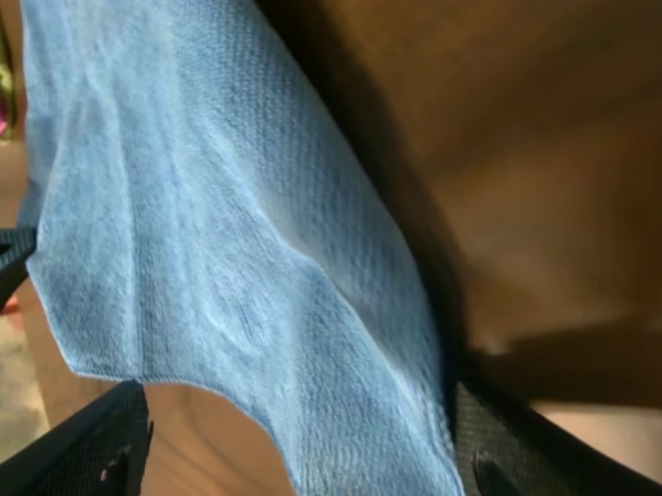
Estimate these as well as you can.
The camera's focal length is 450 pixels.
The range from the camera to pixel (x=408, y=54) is 9 centimetres.
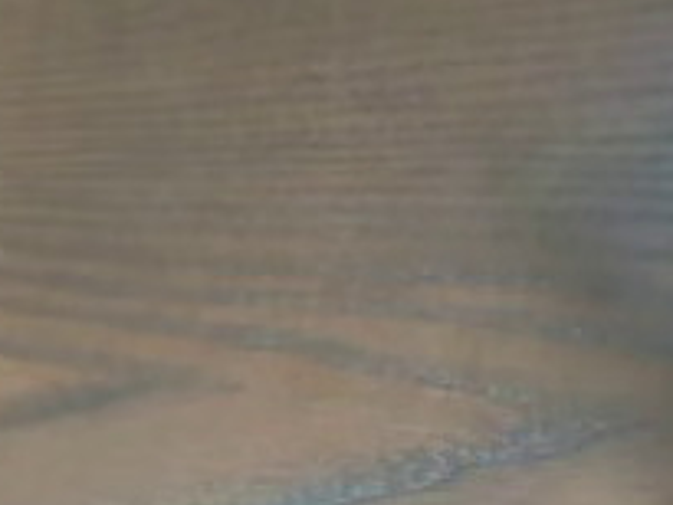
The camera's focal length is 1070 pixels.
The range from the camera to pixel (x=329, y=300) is 25 centimetres.
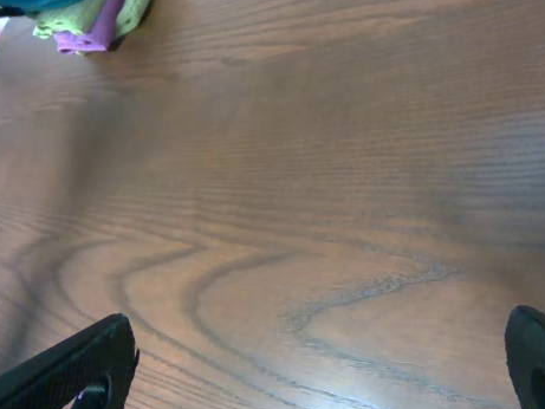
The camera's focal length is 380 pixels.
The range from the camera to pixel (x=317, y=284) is 24 centimetres.
